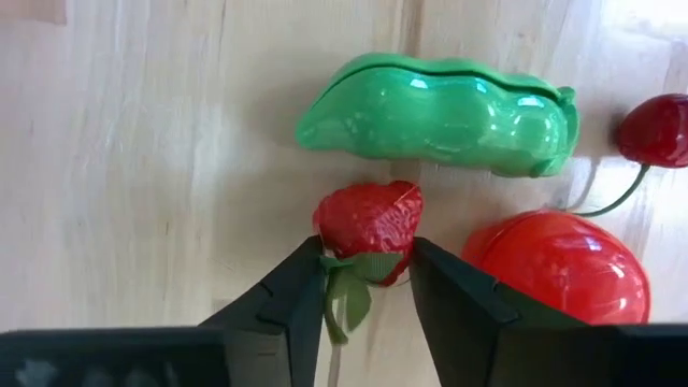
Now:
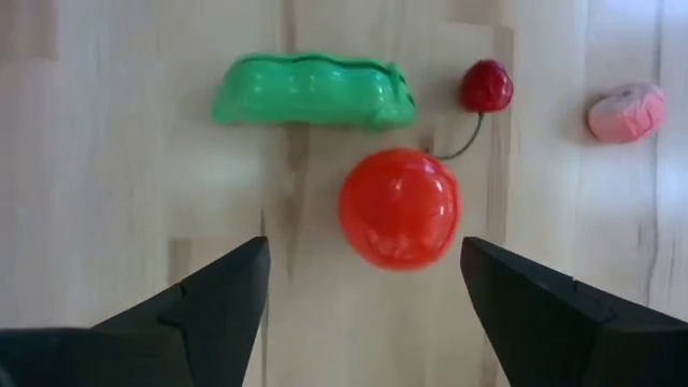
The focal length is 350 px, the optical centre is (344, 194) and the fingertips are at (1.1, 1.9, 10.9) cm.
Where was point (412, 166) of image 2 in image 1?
[580, 244]
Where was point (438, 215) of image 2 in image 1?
[617, 310]
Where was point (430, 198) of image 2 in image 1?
[609, 287]
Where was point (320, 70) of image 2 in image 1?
[478, 92]
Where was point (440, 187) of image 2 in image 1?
[621, 273]
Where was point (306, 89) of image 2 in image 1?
[457, 119]
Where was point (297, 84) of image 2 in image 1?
[444, 110]
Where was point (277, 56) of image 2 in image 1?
[412, 63]
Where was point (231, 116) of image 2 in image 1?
[329, 142]
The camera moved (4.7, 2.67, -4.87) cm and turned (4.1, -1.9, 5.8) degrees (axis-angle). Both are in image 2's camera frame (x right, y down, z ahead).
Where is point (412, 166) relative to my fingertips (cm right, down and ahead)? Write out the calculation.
Match in image 1: (580, 244)
Lens distortion: small
With the camera's turn undone = (580, 244) rotated by (-4.1, 1.9, -5.8) degrees = (605, 246)
Shift in x = 605 - 412 = 193 px
Pixels from centre = 605 - 344 = 261 px
Depth = (focal length * move right - pixels from centre * move ahead) / shift = (350 * 4.7 - 261 * (-4.87)) / 193 = (1645 - (-1271.07)) / 193 = 2916.07 / 193 = 15.1 cm
Right of the camera = (x - centre x) * depth / focal length = (412 - 344) * 15.1 / 350 = 2.9 cm
Down from the camera = (y - centre y) * depth / focal length = (166 - 194) * 15.1 / 350 = -1.2 cm
From the fingertips = (right, down, depth) - fingertips = (2.9, -1.2, 15.1) - (1.1, 1.9, 10.9) = (1.8, -3.1, 4.2) cm
Between the fingers? no
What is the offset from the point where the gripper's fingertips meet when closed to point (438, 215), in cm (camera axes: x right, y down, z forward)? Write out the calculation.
Match in image 1: (617, 310)
Lens distortion: small
With the camera's turn undone = (617, 310) rotated by (-4.1, 1.9, -5.8) degrees = (656, 312)
Shift in x = 656 - 438 = 218 px
Pixels from centre = 656 - 344 = 312 px
Depth = (focal length * move right - pixels from centre * move ahead) / shift = (350 * 4.7 - 312 * (-4.87)) / 218 = (1645 - (-1519.44)) / 218 = 3164.44 / 218 = 14.5 cm
Right of the camera = (x - centre x) * depth / focal length = (438 - 344) * 14.5 / 350 = 3.9 cm
Down from the camera = (y - centre y) * depth / focal length = (215 - 194) * 14.5 / 350 = 0.9 cm
From the fingertips = (right, down, depth) - fingertips = (3.9, 0.9, 14.5) - (1.1, 1.9, 10.9) = (2.8, -1.0, 3.6) cm
Between the fingers? no
